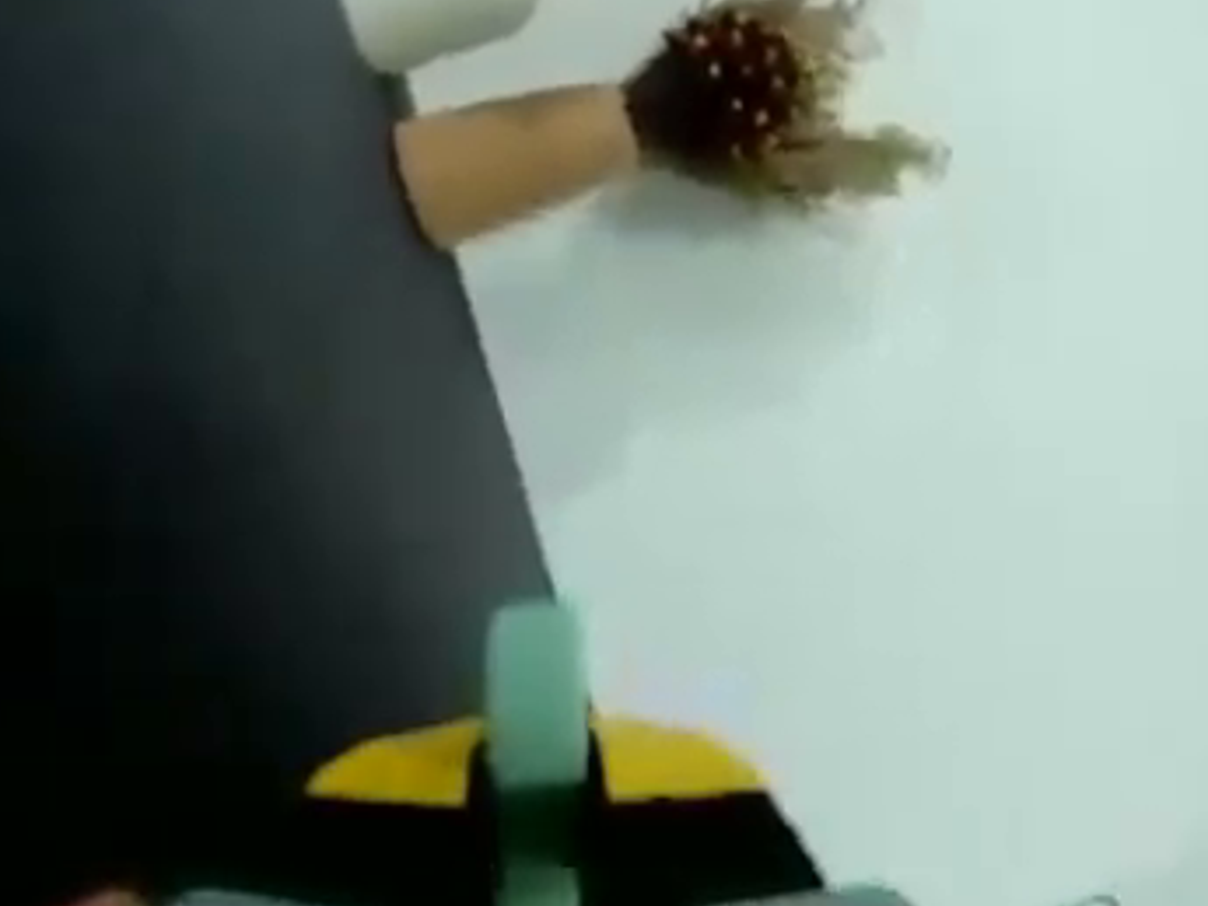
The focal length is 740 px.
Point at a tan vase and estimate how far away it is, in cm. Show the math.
Pixel: (484, 169)
Endpoints: (503, 99), (532, 214)
Span in pixels = √((532 - 503)² + (214 - 99)²) = 119 px
Physical span ≈ 7.2 cm
Depth = focal length × physical span / span in pixels = 740 × 7.2 / 119 = 44.8 cm
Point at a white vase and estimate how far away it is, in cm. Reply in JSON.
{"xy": [428, 12], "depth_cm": 40.6}
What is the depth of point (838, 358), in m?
0.542
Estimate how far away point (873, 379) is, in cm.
53.9
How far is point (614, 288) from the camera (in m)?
0.559
